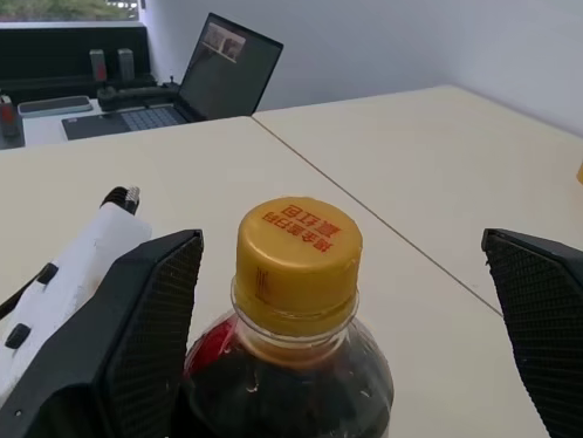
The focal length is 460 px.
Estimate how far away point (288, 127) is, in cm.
60.0
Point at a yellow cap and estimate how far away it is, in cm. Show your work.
Position in the image: (297, 244)
Edge pixels: (291, 335), (304, 198)
Apparent size = √((304 - 291)² + (335 - 198)²) = 138 px
True size ≈ 2.8 cm
Depth = focal length · true size / apparent size = 460 · 2.8 / 138 = 9.3 cm
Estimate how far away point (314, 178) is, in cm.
48.0
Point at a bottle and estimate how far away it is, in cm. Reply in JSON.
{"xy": [285, 399], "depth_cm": 9.3}
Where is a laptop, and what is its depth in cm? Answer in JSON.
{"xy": [233, 62], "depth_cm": 87.9}
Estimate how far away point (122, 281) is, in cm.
7.2
